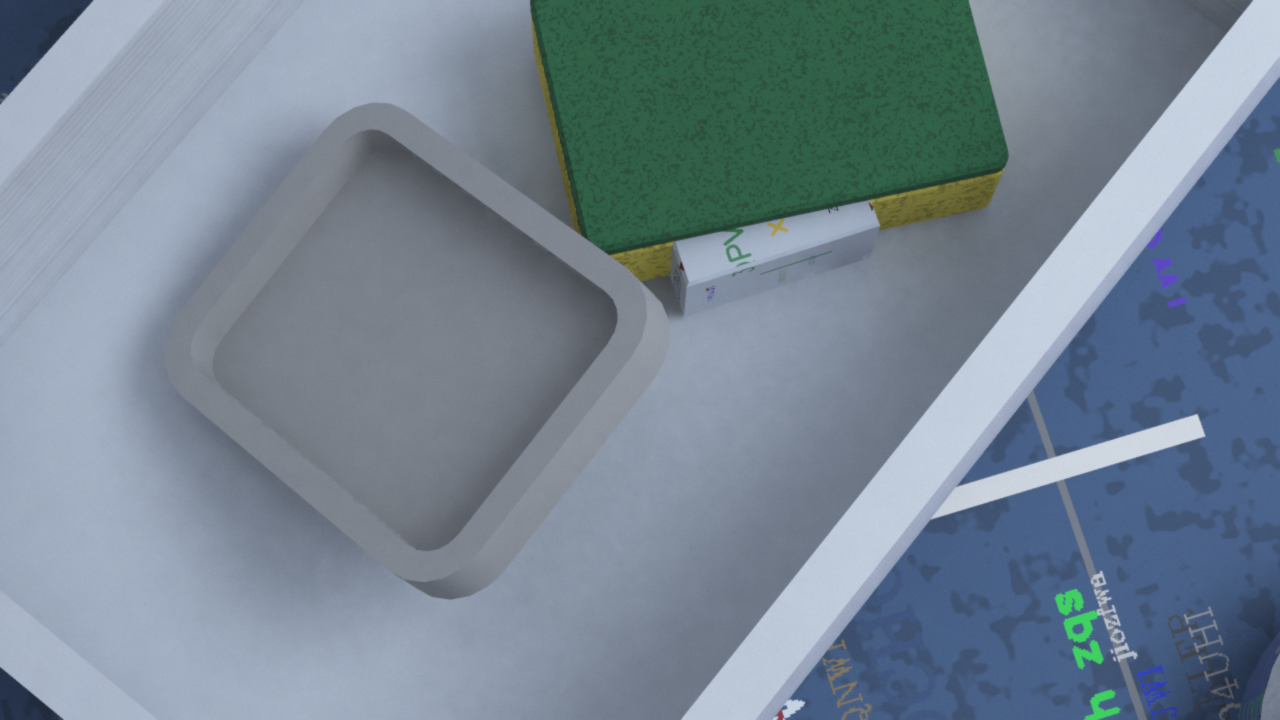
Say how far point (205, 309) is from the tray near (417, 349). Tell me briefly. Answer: ~2 inches
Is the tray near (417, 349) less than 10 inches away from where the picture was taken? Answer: nope
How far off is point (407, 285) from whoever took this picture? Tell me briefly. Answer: I'd estimate 26 inches.
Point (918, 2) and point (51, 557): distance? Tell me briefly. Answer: It's about 9 inches.
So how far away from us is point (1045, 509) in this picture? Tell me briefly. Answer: It's 27 inches away.
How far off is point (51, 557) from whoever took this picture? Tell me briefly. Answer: 27 inches from the camera.
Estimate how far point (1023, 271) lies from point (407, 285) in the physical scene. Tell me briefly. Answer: Best guess: 6 inches.
